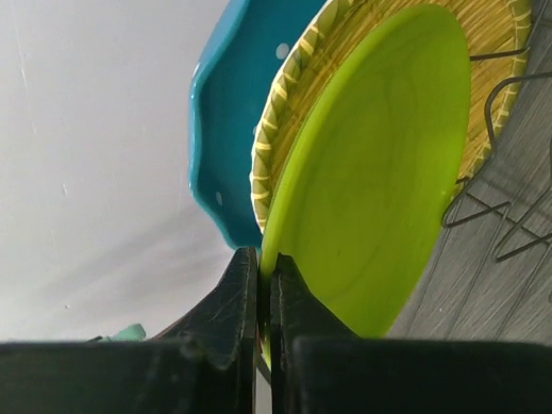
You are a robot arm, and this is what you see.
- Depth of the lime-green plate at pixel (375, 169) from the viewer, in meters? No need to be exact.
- 0.17 meters
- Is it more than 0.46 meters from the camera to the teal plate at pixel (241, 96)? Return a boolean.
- False
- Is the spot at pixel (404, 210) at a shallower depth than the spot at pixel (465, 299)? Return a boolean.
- True
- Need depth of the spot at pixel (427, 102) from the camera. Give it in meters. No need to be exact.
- 0.18 meters
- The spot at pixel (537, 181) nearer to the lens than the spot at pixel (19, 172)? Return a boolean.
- True
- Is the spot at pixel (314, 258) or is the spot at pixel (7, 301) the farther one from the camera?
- The spot at pixel (7, 301)
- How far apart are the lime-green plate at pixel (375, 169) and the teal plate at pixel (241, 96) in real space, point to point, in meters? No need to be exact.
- 0.08 meters
